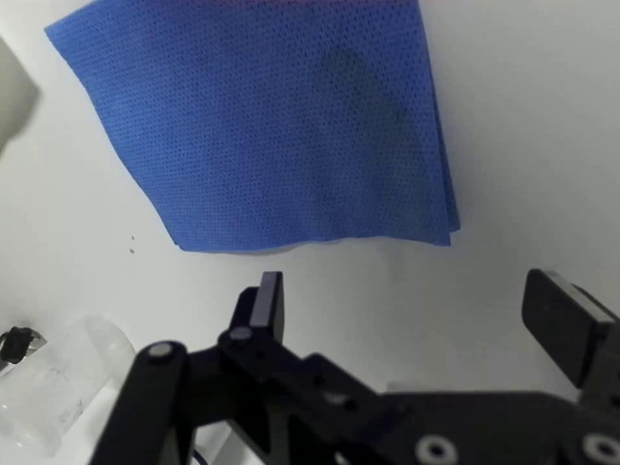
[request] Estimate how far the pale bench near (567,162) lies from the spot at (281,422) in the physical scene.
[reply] Approx. 0.208 metres.
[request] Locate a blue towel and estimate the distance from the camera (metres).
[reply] (270,130), 0.284 metres
